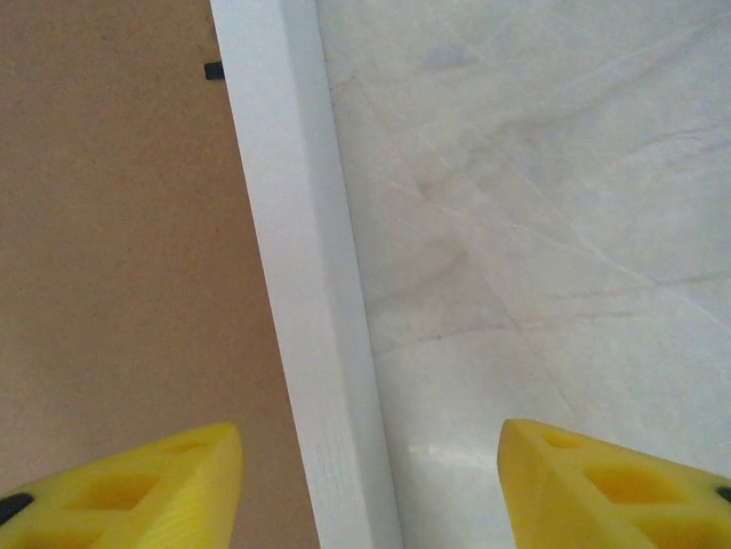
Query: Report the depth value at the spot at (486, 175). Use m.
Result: 0.12
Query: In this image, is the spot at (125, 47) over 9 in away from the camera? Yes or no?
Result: No.
